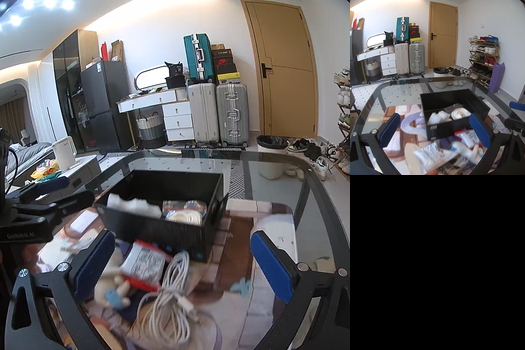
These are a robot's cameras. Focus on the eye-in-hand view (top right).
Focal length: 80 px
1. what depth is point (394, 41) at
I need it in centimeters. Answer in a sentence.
In this image, the depth of point (394, 41) is roughly 142 centimeters.
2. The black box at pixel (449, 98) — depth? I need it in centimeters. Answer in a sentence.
Along the camera's viewing axis, the black box at pixel (449, 98) is 27 centimeters out.
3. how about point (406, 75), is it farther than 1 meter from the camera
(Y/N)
Y
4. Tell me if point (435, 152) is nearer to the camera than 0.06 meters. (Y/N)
N
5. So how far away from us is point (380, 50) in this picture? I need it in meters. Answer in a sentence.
The camera is separated from point (380, 50) by 1.33 meters.
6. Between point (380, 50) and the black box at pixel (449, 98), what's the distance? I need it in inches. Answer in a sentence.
The 3D distance between point (380, 50) and the black box at pixel (449, 98) comes to 72 inches.
